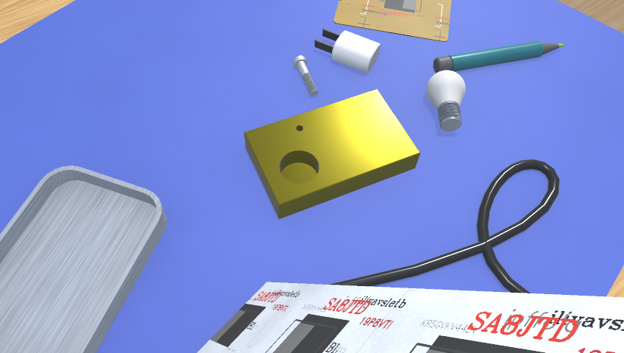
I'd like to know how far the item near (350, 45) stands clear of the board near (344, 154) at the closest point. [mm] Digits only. 25
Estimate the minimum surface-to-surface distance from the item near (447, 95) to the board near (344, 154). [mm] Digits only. 25
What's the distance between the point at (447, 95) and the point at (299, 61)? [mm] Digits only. 103
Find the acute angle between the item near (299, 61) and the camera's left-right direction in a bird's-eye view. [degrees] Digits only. 71
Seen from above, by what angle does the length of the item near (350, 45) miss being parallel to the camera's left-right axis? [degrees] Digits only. 27
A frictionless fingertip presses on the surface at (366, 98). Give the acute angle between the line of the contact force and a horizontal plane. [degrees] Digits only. 90
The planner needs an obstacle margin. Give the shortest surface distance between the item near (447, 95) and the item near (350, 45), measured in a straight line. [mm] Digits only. 41
